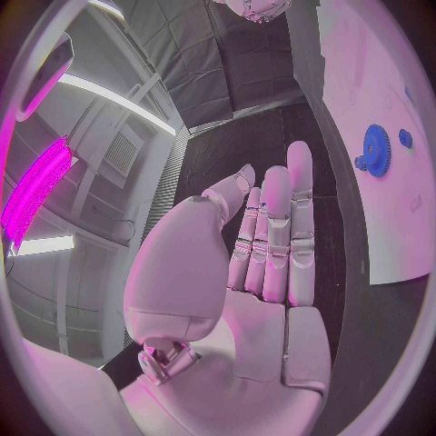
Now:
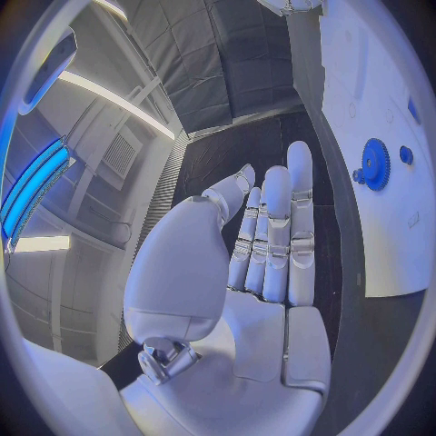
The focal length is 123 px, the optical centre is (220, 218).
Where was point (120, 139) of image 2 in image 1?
[121, 137]
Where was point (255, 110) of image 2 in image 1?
[256, 102]
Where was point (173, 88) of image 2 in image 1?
[173, 84]
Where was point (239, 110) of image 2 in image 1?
[240, 103]
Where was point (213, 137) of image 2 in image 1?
[214, 131]
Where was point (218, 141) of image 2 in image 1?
[219, 135]
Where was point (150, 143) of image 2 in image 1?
[151, 139]
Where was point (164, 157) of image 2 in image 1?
[166, 153]
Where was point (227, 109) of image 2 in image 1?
[228, 103]
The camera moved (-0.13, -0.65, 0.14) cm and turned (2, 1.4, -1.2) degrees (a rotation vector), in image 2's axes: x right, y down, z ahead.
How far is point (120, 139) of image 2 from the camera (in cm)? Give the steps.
Same point in image 1: (121, 137)
Lens distortion: too large to triangulate
Estimated depth ≈ 141.2 cm
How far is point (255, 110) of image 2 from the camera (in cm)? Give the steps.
Same point in image 1: (256, 102)
Lens distortion: too large to triangulate
Estimated depth ≈ 103.4 cm
